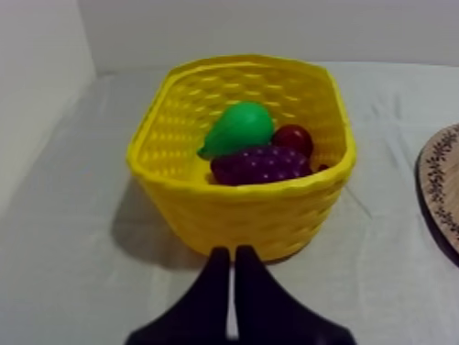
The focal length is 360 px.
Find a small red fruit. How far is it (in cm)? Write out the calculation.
Position in the image: (290, 137)
Endpoints: (276, 131), (313, 145)
Apparent size = sqrt((313 - 276)**2 + (145 - 131)**2) = 40 px
Physical size ~ 4.4 cm
Distance = focal length * physical size / apparent size = 360 * 4.4 / 40 = 39.6 cm
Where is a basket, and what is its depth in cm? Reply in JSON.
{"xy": [267, 216], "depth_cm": 25.5}
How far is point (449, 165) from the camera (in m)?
0.369
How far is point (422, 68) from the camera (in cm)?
57.4
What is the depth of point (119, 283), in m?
0.310
